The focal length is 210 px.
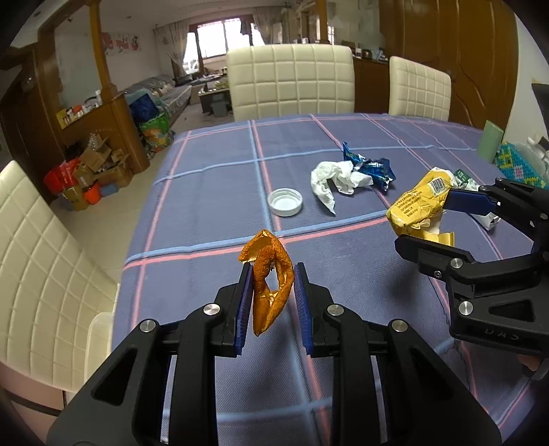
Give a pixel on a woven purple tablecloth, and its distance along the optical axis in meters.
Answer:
(213, 192), 0.283 meters

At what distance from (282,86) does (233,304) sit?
0.625m

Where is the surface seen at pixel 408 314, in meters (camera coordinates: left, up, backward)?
(-0.122, -0.085, -0.150)

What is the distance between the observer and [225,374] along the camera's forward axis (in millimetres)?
130

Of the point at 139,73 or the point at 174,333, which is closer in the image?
the point at 174,333

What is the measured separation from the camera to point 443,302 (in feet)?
0.489

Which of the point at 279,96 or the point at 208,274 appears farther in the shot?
the point at 279,96

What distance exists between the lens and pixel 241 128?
0.441m

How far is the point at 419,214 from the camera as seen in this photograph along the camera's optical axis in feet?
0.353

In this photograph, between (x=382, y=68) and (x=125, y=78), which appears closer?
(x=382, y=68)

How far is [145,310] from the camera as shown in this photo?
6.60 inches

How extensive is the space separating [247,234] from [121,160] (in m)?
2.117

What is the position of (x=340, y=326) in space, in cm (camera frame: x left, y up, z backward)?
(-2.4, -3.8, -6.7)

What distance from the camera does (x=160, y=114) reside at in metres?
2.062

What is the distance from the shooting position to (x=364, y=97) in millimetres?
1641

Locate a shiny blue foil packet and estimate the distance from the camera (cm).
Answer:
[372,166], 26.6 cm

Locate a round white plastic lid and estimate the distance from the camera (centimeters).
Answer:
[285,202], 24.9 centimeters

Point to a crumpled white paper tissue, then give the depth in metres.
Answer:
(335, 180), 0.260 metres

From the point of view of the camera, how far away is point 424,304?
0.153m

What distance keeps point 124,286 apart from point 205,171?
214 millimetres

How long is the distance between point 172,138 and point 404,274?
2.773 meters
